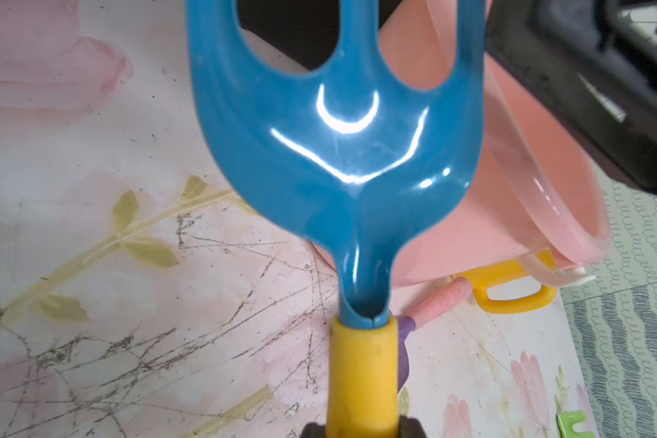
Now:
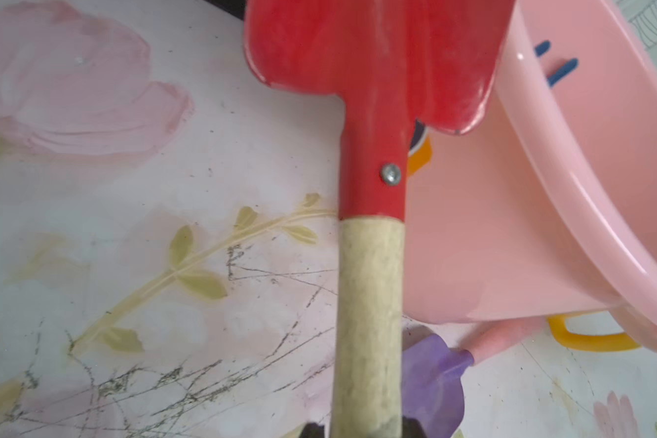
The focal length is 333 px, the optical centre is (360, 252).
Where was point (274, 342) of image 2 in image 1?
[229, 311]
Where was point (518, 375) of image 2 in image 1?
[451, 339]
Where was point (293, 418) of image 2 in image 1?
[253, 383]
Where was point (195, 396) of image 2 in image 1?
[149, 365]
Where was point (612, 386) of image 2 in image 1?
[523, 347]
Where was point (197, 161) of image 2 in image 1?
[138, 126]
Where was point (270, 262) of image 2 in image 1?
[222, 233]
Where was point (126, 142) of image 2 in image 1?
[55, 98]
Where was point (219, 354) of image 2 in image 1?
[173, 322]
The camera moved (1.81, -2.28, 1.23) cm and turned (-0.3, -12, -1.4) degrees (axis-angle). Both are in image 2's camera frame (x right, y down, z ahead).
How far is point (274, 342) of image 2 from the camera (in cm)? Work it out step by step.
Same point in image 1: (229, 311)
Lens distortion: small
Without the rotation = (229, 311) rotated by (0.3, 12, 1.4) degrees = (303, 304)
Disparity in y = 304 - 342 = -38 px
Pixels from centre = 304 - 252 = 52 px
Depth = (focal length · move down - pixels from centre · move ahead) / disparity = (333 · (-2.28) - 52 · 1.23) / (-38) = (-759.24 - 63.96) / (-38) = -823.2 / (-38) = 21.7 cm
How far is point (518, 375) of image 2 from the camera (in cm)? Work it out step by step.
Same point in image 1: (451, 339)
Lens distortion: small, but non-square pixels can throw off triangulation
Estimated depth ≈ 34.3 cm
